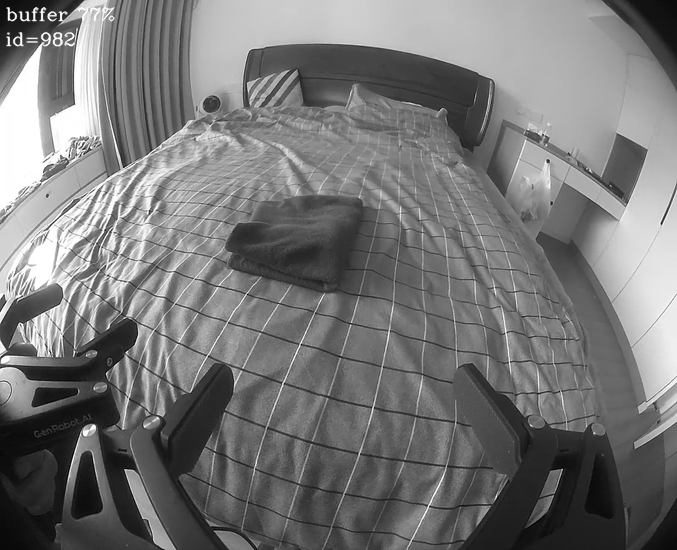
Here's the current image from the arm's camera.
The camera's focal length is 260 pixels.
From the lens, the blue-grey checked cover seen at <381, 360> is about 299 mm away.
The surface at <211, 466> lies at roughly 214 mm from the camera.
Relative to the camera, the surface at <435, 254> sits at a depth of 467 mm.
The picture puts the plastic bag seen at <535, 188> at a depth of 1239 mm.
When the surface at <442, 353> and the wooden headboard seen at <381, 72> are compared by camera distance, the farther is the wooden headboard seen at <381, 72>.
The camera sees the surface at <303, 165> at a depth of 705 mm.
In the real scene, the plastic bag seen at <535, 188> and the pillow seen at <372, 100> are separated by 1197 mm, point to point.
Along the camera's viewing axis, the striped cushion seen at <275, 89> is 1390 mm out.
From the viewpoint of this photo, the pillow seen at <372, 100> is 1323 mm away.
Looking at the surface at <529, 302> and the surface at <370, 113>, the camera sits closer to the surface at <529, 302>.
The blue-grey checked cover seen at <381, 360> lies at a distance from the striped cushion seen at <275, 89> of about 1929 mm.
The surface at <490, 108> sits 1262 mm from the camera.
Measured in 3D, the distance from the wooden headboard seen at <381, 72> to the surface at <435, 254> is 1645 mm.
